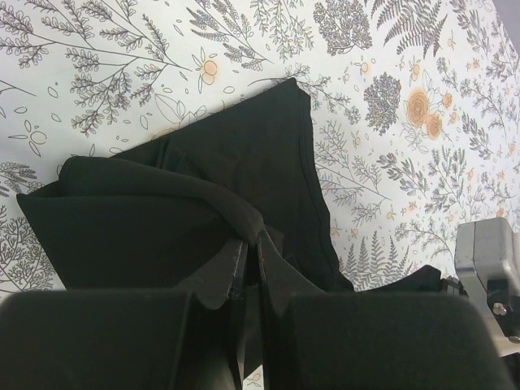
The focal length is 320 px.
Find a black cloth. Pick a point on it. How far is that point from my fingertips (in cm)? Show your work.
Where the fingertips would meet: pixel (250, 236), depth ≈ 14.9 cm
Black cloth: pixel (136, 218), depth ≈ 21.0 cm
Forward = object depth - fingertip depth = 21.0 - 14.9 = 6.1 cm
Right of the fingertips ≈ -7.6 cm
Down from the fingertips ≈ -0.4 cm
Distance = √(forward² + right² + down²) = √(6.1² + (-7.6)² + (-0.4)²) = 9.8 cm
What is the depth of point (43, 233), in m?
0.204
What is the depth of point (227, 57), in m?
0.244
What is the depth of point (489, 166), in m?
0.468
